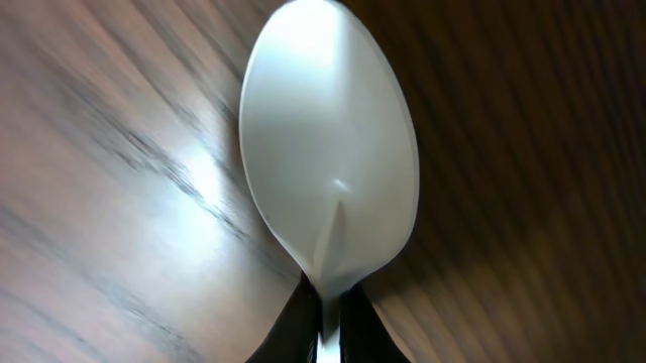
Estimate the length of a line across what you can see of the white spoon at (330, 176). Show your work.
True size ≈ 4.0 cm
Edges: (256, 201), (415, 148)
Apparent size = sqrt((415 - 256)^2 + (201 - 148)^2) = 168 px
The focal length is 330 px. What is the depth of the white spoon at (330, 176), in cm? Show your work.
Depth = focal length * true size / apparent size = 330 * 4.0 / 168 = 7.9 cm
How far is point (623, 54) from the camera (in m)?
0.070
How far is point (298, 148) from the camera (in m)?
0.074
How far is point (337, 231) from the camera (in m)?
0.083
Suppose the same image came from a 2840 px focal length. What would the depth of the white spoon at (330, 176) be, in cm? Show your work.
Depth = focal length * true size / apparent size = 2840 * 4.0 / 168 = 67.6 cm
